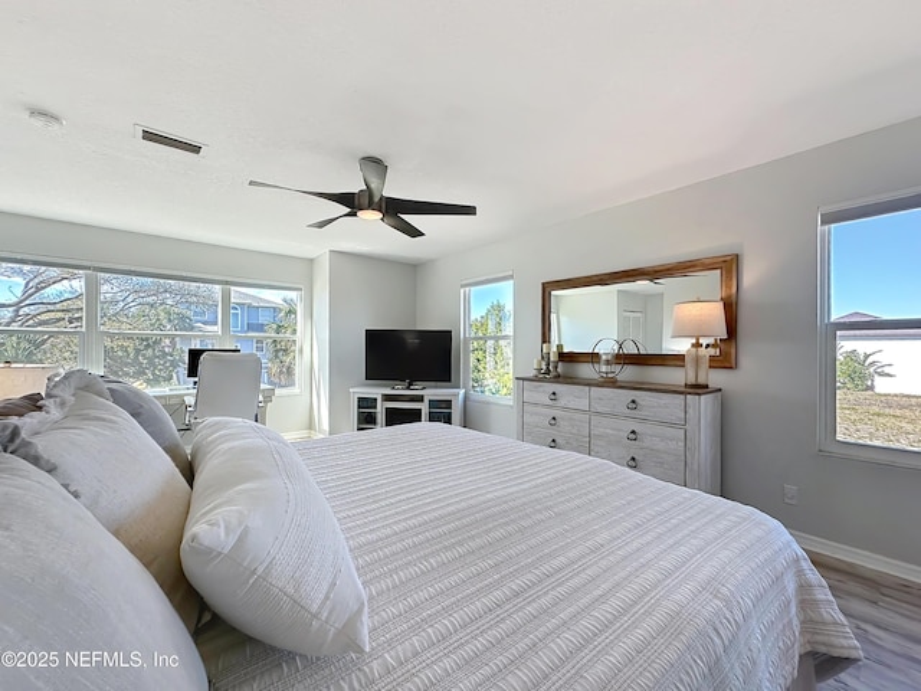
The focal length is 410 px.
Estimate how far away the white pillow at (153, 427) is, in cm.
123.5
